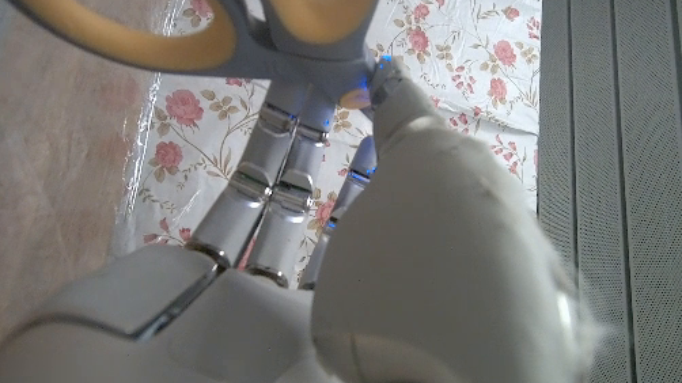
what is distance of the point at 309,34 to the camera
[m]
About 0.088 m from the camera.

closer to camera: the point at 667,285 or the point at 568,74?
The point at 667,285 is nearer the lens.

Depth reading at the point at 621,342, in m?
About 1.077 m.

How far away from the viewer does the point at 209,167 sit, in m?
Roughly 0.577 m.

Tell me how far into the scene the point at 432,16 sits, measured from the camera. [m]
Approximately 0.741 m.

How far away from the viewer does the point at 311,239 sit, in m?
Close to 0.592 m.

